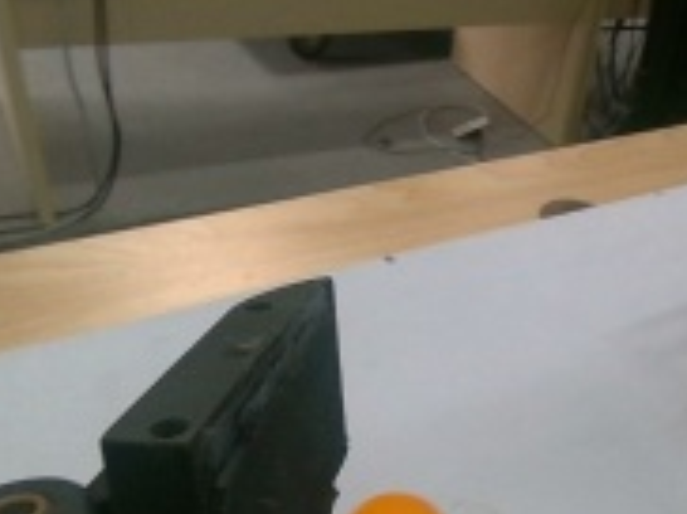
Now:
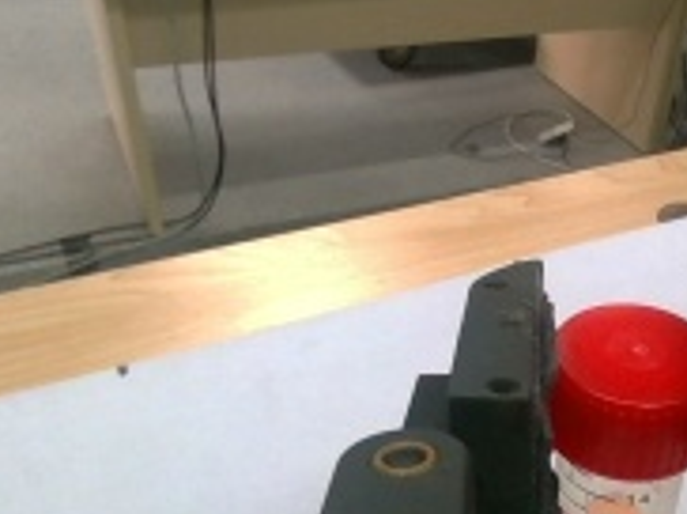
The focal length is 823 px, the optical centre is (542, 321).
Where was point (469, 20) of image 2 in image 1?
[380, 11]
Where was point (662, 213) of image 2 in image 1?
[545, 209]
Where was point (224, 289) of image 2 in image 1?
[77, 283]
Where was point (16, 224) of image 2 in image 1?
out of view
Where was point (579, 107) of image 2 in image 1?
[495, 102]
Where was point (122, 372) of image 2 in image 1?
out of view
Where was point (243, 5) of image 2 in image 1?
out of view
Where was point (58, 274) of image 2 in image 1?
out of view
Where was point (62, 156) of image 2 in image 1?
out of view
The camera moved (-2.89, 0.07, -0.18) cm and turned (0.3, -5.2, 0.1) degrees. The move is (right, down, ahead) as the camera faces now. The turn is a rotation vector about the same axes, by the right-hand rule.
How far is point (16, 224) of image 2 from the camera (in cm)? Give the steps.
Same point in image 1: out of view, so can't triangulate
Depth by eye ≈ 156.4 cm
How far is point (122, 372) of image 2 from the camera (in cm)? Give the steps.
Same point in image 1: out of view, so can't triangulate
Depth by eye ≈ 34.9 cm
